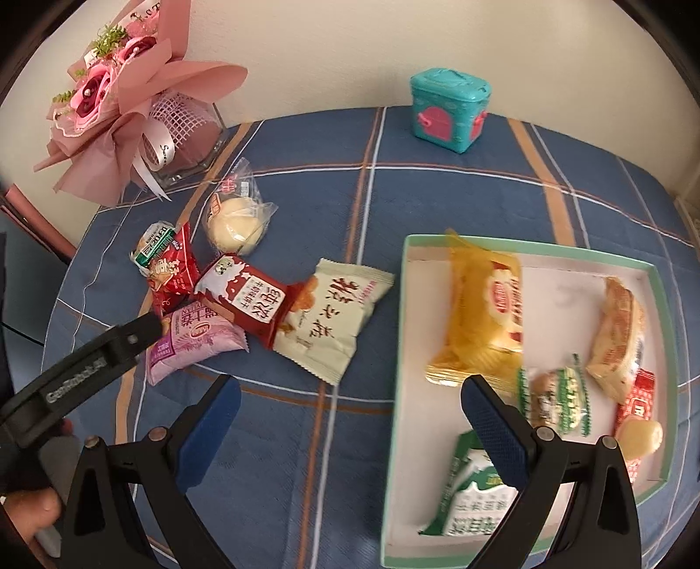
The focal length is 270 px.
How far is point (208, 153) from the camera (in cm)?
33.4
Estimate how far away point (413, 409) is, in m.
0.169
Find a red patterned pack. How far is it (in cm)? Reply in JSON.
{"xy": [232, 287], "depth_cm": 18.6}
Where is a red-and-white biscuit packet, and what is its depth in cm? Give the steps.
Pixel: (317, 335)
Edges: (302, 366), (357, 265)
Size in the image = sqrt((357 - 302)^2 + (366 - 265)^2) = 115 px
Actual size ≈ 8.7 cm
Distance = focal length * actual size / size in the image = 270 * 8.7 / 115 = 20.4 cm
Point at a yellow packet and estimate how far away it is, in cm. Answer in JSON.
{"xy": [484, 328], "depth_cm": 13.6}
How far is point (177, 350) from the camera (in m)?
0.180
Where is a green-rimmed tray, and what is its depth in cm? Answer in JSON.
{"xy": [562, 279], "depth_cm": 18.4}
